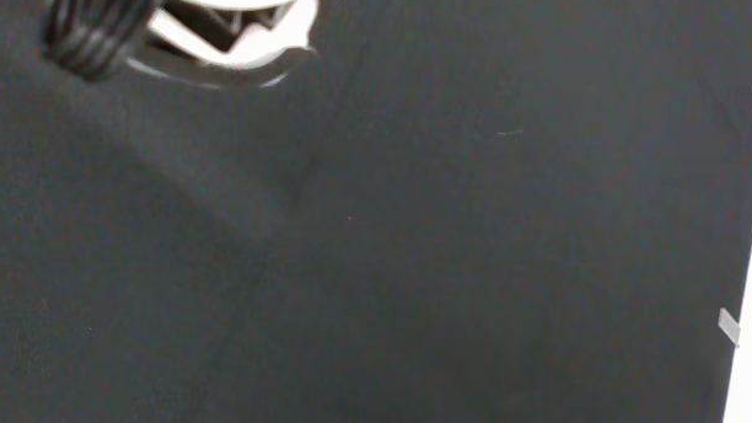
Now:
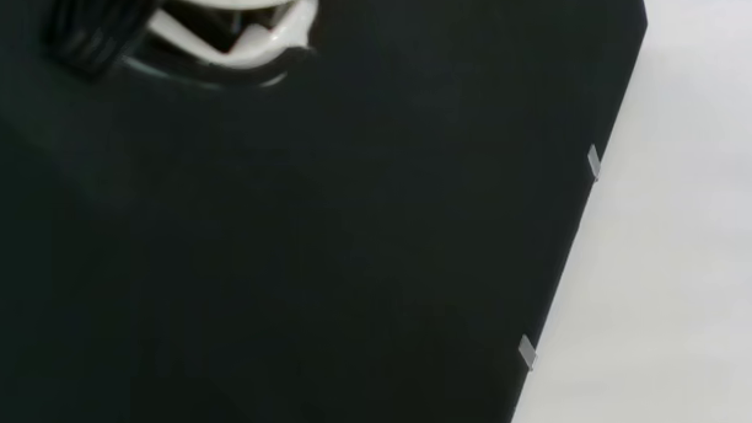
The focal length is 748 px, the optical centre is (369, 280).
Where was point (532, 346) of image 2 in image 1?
[734, 320]
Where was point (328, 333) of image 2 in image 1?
[498, 329]
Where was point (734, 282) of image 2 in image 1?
out of view
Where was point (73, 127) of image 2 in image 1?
[208, 156]
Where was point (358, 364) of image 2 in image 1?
[537, 358]
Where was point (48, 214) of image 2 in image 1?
[199, 244]
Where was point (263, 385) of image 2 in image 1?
[439, 391]
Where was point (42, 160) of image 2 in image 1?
[185, 193]
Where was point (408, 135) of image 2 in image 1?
[549, 109]
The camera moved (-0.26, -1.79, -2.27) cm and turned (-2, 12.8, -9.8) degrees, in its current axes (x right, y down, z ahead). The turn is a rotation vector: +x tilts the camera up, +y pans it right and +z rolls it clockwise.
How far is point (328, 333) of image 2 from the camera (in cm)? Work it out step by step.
Same point in image 1: (498, 329)
Lens distortion: small
Without the rotation = (498, 329) rotated by (2, -12.8, 9.8) degrees = (322, 309)
Disparity in y = 309 - 333 = -24 px
Pixels from centre = 309 - 280 = 29 px
Depth = (focal length × move down - pixels from centre × move ahead) / disparity = (748 × (-1.79) - 29 × (-2.27)) / (-24) = (-1338.92 - (-65.83)) / (-24) = -1273.09 / (-24) = 53.0 cm
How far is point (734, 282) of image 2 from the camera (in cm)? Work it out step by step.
Same point in image 1: out of view, so can't triangulate
Depth ≈ 80.5 cm
